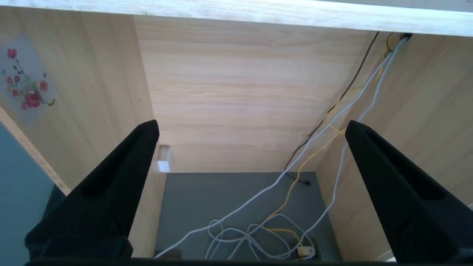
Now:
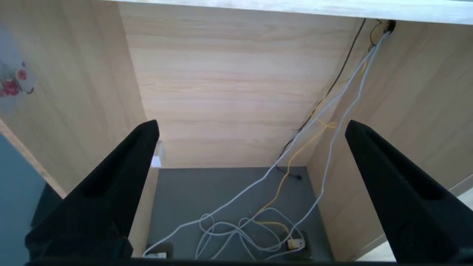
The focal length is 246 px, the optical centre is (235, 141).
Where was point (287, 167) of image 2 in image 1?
[297, 173]
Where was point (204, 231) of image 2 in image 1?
[213, 238]
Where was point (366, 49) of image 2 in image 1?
[382, 55]
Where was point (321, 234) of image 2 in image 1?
[332, 241]
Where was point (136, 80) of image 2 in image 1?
[147, 85]
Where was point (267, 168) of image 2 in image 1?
[278, 174]
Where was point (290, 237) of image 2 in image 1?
[300, 245]
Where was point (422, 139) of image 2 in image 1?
[443, 148]
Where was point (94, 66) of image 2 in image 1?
[109, 74]
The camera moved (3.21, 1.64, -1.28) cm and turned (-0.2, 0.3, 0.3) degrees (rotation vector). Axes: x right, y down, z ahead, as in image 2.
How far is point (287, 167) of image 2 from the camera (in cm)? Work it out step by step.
Match in image 1: (297, 173)
Lens distortion: small
Corrected for the turn = (297, 173) rotated by (0.2, -0.3, -0.3) degrees = (296, 172)
Parallax in x = 296 − 287 = 9 px, too small to triangulate
Depth ≈ 116.6 cm
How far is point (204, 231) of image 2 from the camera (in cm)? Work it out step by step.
Match in image 1: (213, 238)
Lens distortion: small
Corrected for the turn = (213, 238) rotated by (0.2, -0.3, -0.3) degrees = (212, 237)
Parallax in x = 212 − 204 = 8 px, too small to triangulate
Depth ≈ 96.9 cm
